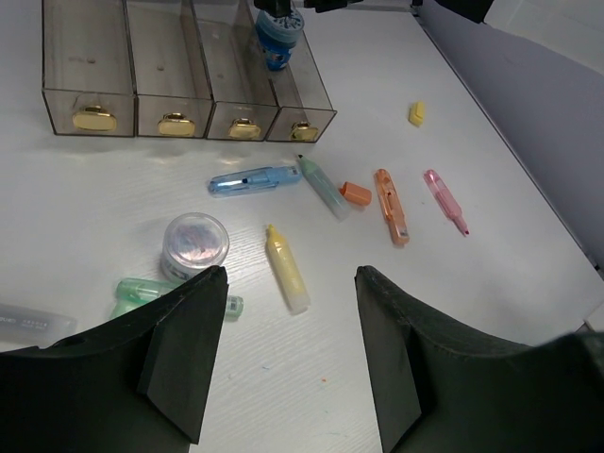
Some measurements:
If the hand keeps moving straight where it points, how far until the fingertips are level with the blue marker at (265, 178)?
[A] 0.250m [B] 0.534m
[A]
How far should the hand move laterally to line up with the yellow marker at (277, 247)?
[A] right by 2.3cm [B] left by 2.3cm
[B]
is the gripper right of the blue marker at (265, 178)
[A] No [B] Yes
[B]
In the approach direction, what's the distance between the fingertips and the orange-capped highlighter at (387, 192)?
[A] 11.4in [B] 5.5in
[A]
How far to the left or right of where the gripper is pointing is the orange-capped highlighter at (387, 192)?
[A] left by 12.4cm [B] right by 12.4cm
[B]
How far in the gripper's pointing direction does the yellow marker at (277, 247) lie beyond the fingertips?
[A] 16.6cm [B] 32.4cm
[A]
